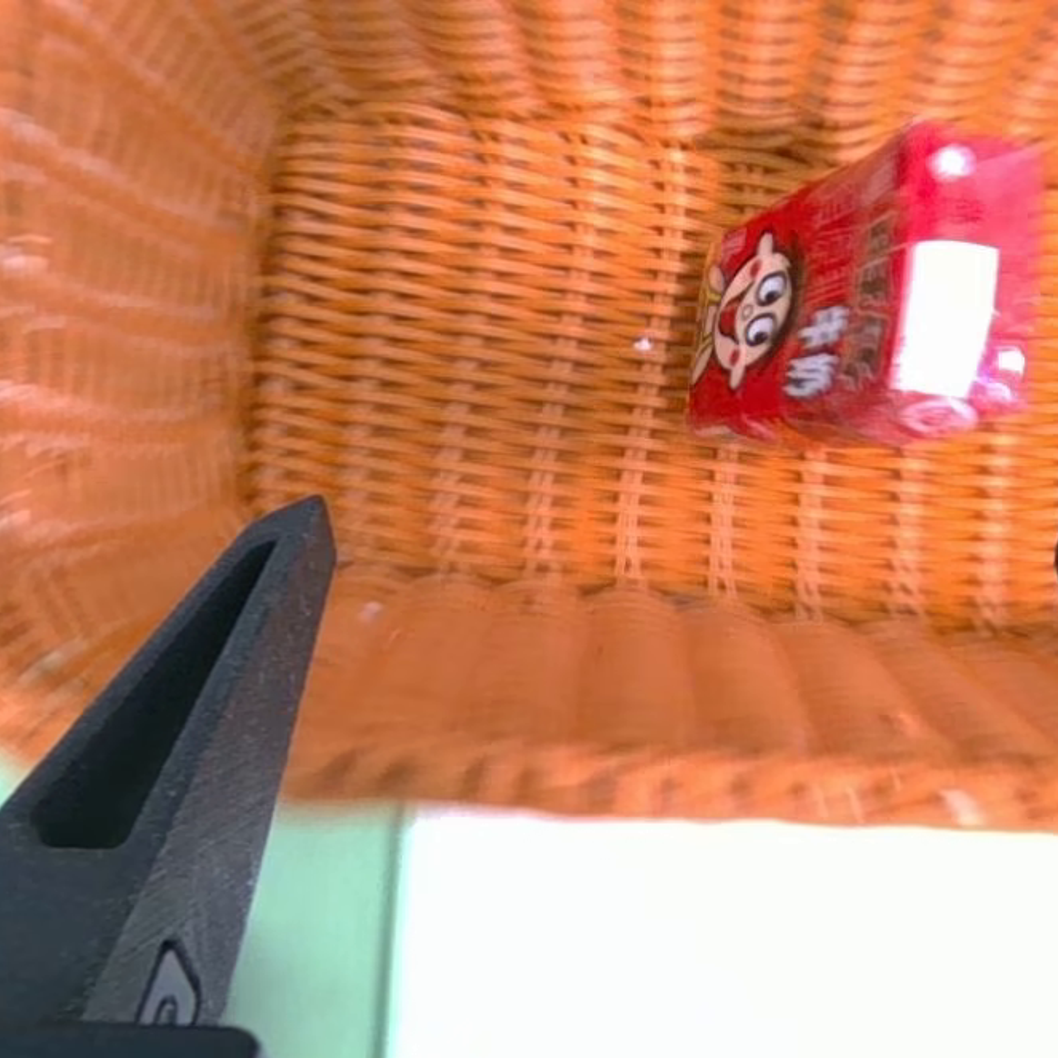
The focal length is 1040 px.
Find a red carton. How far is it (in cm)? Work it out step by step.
Location: (867, 289)
Edge pixels: (858, 440), (873, 153)
Apparent size = √((873 − 858)² + (440 − 153)²) = 287 px
Actual size ≈ 5.3 cm
Depth = focal length × actual size / apparent size = 1040 × 5.3 / 287 = 19.2 cm
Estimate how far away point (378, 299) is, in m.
0.279
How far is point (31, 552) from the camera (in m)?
0.206
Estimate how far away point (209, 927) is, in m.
0.081
